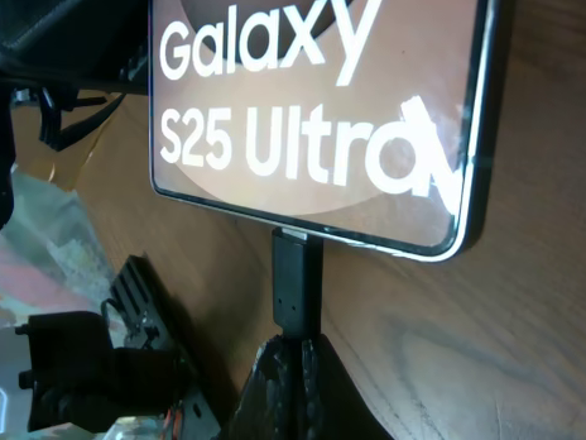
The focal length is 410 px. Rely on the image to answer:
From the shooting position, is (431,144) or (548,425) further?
(548,425)

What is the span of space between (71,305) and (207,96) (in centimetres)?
114.6

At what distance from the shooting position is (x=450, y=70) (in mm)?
59

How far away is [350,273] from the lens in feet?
1.150

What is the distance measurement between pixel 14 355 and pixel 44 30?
0.301 metres

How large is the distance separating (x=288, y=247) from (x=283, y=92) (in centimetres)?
3.2

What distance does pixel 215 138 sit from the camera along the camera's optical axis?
0.085 m

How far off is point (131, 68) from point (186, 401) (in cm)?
35.0

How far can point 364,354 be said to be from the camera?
0.321m

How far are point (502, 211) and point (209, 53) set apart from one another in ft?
0.873

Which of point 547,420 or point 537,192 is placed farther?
point 537,192

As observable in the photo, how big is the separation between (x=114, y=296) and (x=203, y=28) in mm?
558

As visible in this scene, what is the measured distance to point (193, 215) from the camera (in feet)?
1.706

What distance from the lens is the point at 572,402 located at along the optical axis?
0.234 meters

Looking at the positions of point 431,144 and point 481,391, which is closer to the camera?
point 431,144

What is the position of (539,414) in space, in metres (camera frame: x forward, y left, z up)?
(0.242, -0.145, -0.114)

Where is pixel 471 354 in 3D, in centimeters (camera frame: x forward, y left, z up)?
(27.4, -11.9, -9.0)

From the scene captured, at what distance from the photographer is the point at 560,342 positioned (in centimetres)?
24.6

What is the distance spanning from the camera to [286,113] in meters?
0.074

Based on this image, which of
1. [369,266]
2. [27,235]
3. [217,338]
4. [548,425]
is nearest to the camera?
[548,425]

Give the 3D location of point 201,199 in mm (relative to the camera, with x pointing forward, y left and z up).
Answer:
(91, 20, 5)

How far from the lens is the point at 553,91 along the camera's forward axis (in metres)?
0.295

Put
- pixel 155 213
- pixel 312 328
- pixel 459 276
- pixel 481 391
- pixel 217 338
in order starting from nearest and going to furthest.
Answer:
1. pixel 312 328
2. pixel 481 391
3. pixel 459 276
4. pixel 217 338
5. pixel 155 213
